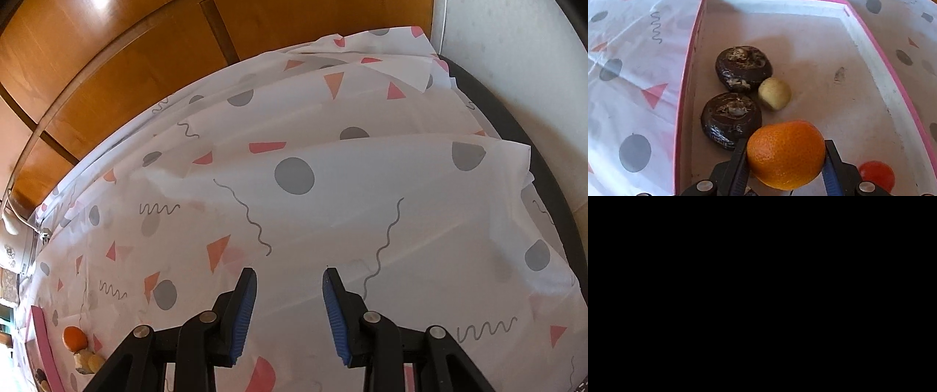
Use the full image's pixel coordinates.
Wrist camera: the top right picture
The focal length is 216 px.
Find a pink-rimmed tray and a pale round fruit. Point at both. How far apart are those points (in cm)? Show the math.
Pink-rimmed tray: pixel (898, 86), depth ≈ 18.4 cm
Pale round fruit: pixel (774, 94), depth ≈ 15.9 cm
Gap across the image ≈ 11.6 cm
Depth gap = 18.4 - 15.9 = 2.5 cm
Distance = sqrt(gap across the image^2 + depth gap^2) = sqrt(11.6^2 + 2.5^2) = 11.9 cm
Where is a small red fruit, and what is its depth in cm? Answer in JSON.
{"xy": [878, 175], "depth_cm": 13.2}
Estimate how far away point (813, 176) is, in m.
0.101
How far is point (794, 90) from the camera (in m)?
0.191
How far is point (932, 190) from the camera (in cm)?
13.0
